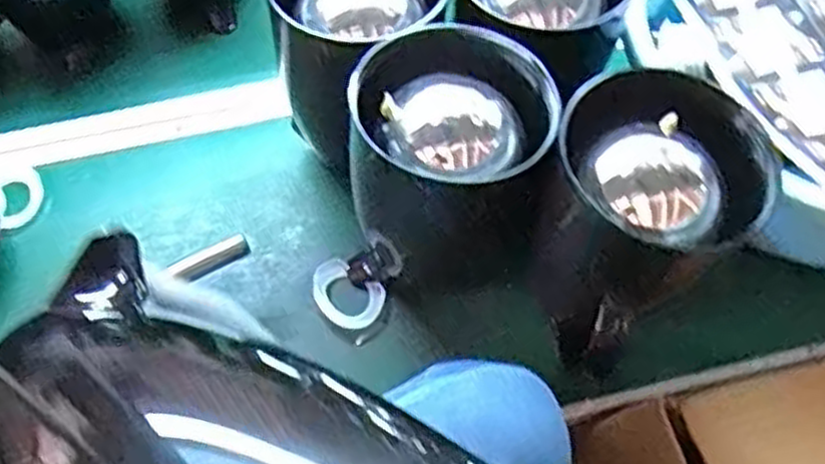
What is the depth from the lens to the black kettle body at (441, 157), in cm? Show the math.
Opposite edges: (453, 23), (453, 288)
True size across the line of sight ≈ 18.9 cm
Size in the image = 288 - 23 = 265 px
Focal length ≈ 780 px
Depth = focal length × true size / size in the image = 780 × 18.9 / 265 = 55.6 cm
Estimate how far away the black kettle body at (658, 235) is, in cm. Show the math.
Opposite edges: (607, 75), (607, 371)
True size across the line of sight ≈ 19.6 cm
Size in the image = 371 - 75 = 296 px
Depth = focal length × true size / size in the image = 780 × 19.6 / 296 = 51.6 cm
